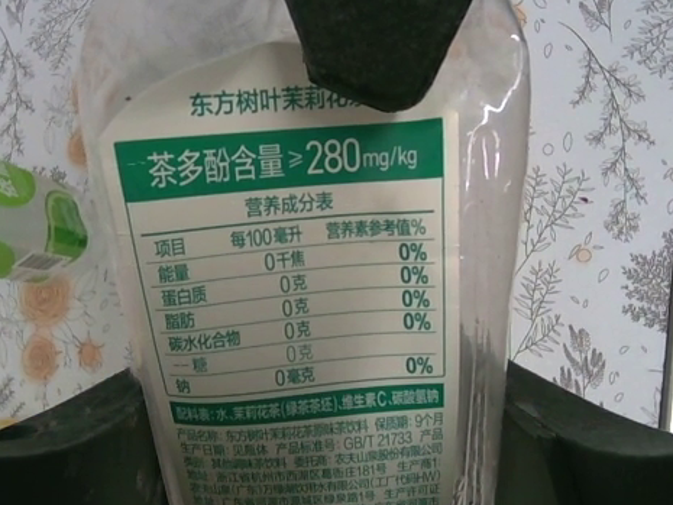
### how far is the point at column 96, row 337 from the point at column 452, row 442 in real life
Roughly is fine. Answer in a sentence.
That's roughly 324 mm.

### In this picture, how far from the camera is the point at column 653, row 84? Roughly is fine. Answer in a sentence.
The depth is 314 mm.

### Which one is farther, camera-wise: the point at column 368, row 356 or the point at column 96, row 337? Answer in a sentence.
The point at column 96, row 337 is deeper.

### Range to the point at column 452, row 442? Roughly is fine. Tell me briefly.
Somewhere near 97 mm.

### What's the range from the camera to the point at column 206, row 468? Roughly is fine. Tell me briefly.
About 96 mm.

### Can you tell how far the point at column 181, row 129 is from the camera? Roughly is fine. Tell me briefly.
80 mm.

